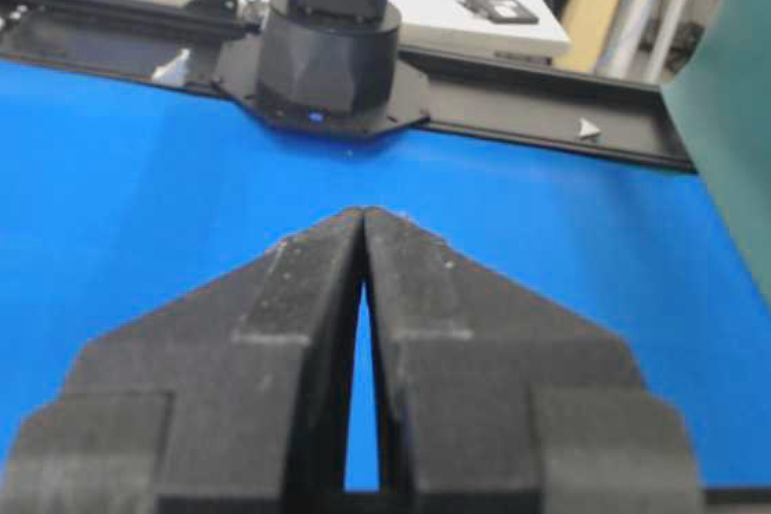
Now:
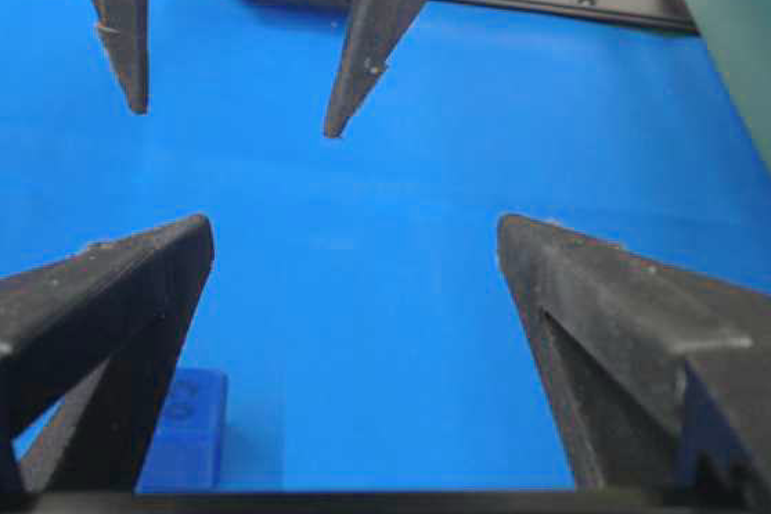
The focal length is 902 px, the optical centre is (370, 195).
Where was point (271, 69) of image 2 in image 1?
[289, 193]
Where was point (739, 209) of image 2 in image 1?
[739, 341]
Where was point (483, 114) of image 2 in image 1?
[491, 241]
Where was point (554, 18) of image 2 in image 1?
[558, 154]
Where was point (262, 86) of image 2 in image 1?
[280, 209]
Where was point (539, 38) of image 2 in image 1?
[544, 172]
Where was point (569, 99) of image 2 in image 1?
[573, 230]
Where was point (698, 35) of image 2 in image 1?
[697, 174]
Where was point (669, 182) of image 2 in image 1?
[670, 312]
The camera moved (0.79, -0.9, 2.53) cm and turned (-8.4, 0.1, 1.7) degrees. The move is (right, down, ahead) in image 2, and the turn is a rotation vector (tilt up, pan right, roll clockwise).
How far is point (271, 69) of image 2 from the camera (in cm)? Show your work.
In image 1: (289, 193)
Lens distortion: small
Without the rotation = (289, 193) rotated by (8.4, -0.1, -1.7) degrees = (285, 62)
Parallax in x = 285 - 271 = 14 px
Pixels from centre = 285 - 370 = -85 px
Depth = (focal length * move right - pixels from centre * move ahead) / parallax = (902 * 0.79 - (-85) * 2.53) / 14 = (712.58 - (-215.05)) / 14 = 927.63 / 14 = 66.3 cm
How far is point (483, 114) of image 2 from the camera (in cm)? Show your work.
In image 1: (491, 241)
Lens distortion: small
Without the rotation = (491, 241) rotated by (8.4, -0.1, -1.7) degrees = (489, 105)
Parallax in y = 105 - 114 = -9 px, too small to triangulate
Estimated depth: about 66.4 cm
